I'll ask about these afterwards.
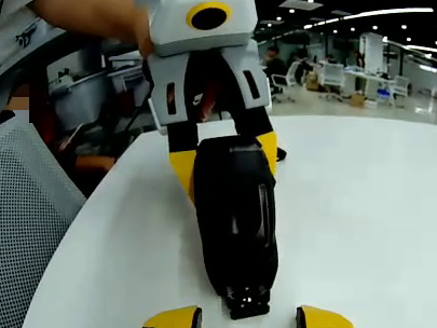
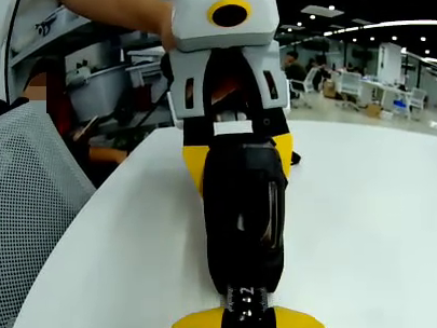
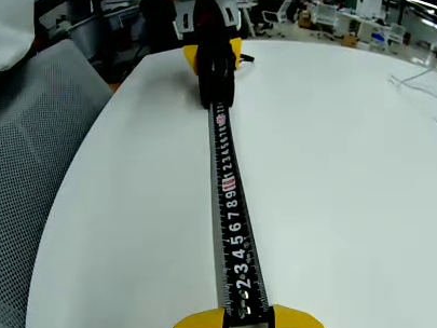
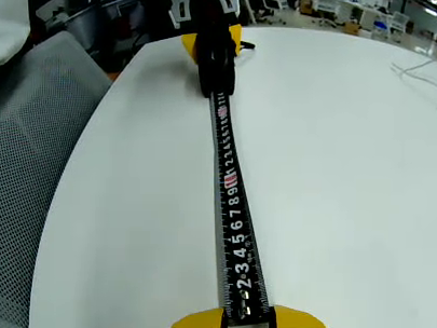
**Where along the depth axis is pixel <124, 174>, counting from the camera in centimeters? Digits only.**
20.3

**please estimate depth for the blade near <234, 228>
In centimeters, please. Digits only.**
14.4

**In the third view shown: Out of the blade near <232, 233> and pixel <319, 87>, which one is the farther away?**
pixel <319, 87>

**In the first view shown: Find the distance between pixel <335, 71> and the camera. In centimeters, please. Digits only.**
383.6

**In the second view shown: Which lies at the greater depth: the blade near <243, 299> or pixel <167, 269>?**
pixel <167, 269>

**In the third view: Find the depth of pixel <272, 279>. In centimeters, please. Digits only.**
12.6

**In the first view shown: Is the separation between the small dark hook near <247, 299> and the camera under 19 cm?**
Yes.

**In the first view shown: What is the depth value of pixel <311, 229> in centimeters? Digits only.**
17.6

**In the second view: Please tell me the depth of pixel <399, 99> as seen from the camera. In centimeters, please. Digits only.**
320.7

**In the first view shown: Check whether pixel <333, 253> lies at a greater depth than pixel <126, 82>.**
No.

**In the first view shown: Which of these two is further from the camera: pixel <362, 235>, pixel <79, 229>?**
pixel <79, 229>

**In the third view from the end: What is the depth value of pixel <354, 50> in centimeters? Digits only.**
420.3

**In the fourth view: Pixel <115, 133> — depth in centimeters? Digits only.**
25.3

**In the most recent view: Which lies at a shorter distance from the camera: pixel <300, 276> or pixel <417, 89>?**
pixel <300, 276>

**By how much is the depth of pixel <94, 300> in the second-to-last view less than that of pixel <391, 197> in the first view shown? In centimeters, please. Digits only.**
6.9

